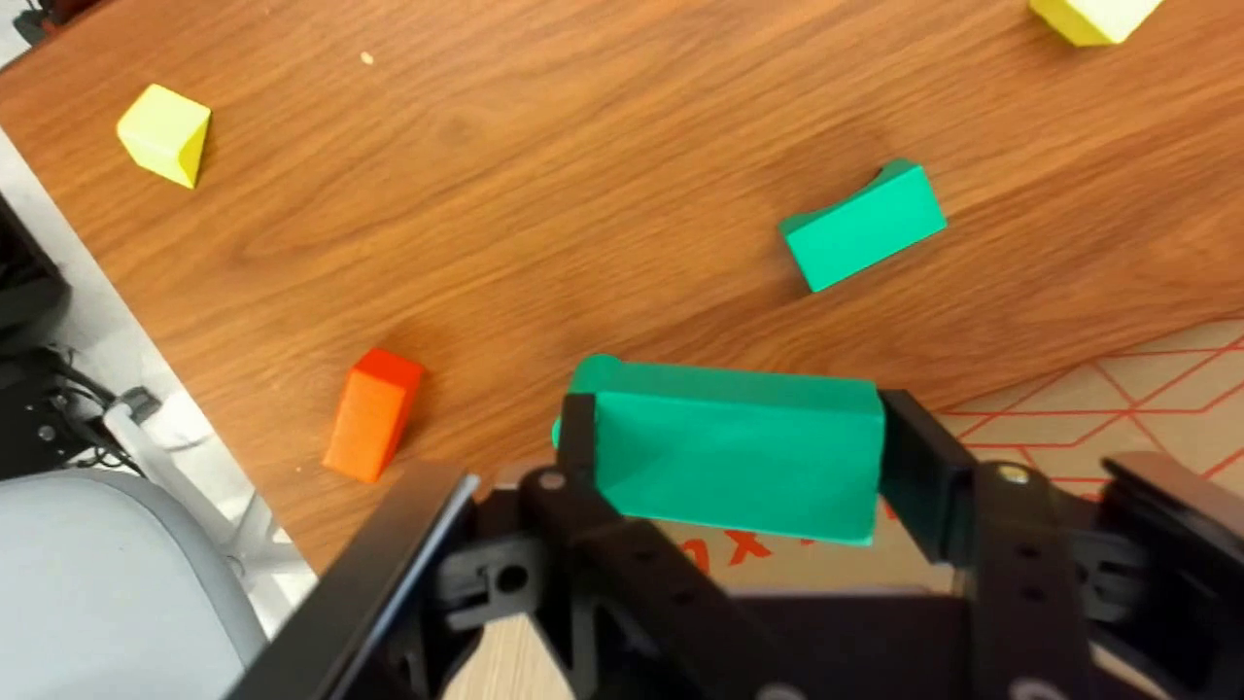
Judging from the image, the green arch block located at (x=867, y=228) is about seven centimetres long.
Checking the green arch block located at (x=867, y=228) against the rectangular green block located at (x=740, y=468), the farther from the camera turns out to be the green arch block.
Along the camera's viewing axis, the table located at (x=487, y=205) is thirty-six centimetres out.
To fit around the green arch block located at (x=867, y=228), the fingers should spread three centimetres.
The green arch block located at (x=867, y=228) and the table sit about eighteen centimetres from each other.
